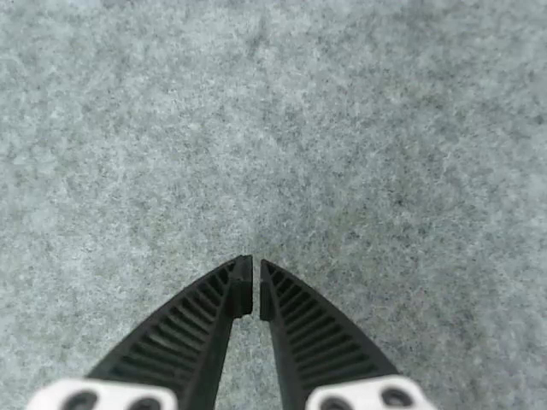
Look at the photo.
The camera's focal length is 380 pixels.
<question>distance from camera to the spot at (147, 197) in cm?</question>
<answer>14.6 cm</answer>
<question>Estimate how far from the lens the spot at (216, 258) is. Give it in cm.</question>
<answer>14.1 cm</answer>
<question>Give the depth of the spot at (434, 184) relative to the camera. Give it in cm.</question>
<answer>13.8 cm</answer>
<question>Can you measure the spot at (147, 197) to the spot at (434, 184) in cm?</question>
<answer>10.6 cm</answer>
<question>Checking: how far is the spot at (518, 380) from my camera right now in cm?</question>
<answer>12.9 cm</answer>
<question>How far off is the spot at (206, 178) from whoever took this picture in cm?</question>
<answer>14.5 cm</answer>
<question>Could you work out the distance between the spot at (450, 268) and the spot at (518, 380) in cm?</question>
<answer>4.2 cm</answer>
